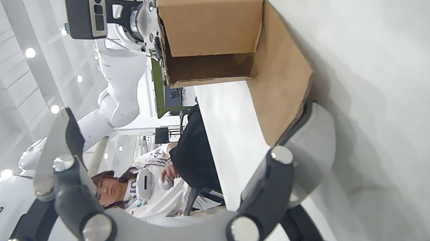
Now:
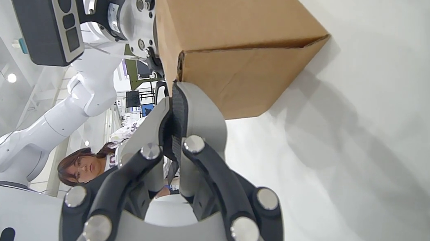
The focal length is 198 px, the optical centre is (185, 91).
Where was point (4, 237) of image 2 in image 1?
[21, 221]
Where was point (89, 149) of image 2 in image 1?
[112, 172]
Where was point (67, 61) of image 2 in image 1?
[94, 35]
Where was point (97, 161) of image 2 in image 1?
[119, 185]
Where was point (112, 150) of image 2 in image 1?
[134, 175]
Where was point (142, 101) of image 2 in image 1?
[171, 138]
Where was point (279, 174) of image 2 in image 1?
[258, 134]
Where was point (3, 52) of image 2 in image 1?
[51, 86]
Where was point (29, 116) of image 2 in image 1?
hidden
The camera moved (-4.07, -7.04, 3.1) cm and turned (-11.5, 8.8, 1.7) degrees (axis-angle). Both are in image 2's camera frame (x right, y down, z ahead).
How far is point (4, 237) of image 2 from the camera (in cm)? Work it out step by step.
Same point in image 1: (21, 221)
Lens distortion: too large to triangulate
Depth by eye: about 31.6 cm
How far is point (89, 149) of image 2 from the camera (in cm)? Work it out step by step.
Same point in image 1: (112, 172)
Lens distortion: small
Corrected for the turn = (112, 172) rotated by (11.5, -8.8, -1.7) degrees = (83, 135)
Disparity in y = 135 - 149 = -14 px
Pixels from centre = 135 - 91 = 44 px
Depth = (focal length * move down - pixels from centre * move ahead) / disparity = (198 * (-7.04) - 44 * 3.1) / (-14) = (-1393.92 - 136.4) / (-14) = -1530.32 / (-14) = 109.3 cm
